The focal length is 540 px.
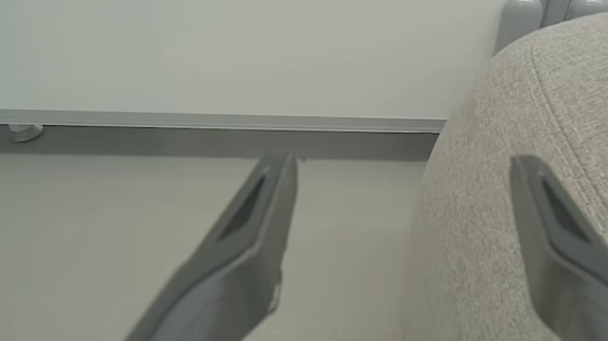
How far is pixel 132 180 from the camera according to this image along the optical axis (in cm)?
71.3

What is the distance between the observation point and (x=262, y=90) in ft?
2.089

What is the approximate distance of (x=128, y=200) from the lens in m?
0.688

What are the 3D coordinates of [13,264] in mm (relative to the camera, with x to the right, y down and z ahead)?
(-303, 99, 615)

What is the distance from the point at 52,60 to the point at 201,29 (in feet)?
0.571

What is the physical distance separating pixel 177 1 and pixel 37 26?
15.4 centimetres

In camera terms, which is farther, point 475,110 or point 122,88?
point 122,88

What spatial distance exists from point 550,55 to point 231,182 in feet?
1.642

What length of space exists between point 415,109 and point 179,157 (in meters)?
0.318

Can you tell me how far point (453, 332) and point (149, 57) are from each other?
0.498 metres

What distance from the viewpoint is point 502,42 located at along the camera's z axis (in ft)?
1.856

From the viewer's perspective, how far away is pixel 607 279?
2.91 inches

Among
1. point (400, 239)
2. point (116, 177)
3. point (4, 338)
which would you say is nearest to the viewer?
point (4, 338)

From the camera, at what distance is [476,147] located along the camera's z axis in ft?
0.827

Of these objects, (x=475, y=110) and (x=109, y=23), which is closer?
(x=475, y=110)

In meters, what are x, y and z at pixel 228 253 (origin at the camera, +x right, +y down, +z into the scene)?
(-0.012, 0.013, 0.089)

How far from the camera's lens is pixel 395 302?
1.812ft

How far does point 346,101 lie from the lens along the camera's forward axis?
635 millimetres

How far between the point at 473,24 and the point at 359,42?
0.125m

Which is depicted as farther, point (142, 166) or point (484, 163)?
point (142, 166)

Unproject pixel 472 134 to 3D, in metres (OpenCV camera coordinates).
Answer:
(0.084, -0.019, 0.262)

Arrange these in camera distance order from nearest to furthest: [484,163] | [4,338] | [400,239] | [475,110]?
[484,163], [475,110], [4,338], [400,239]

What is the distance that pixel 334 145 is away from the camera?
0.746 meters
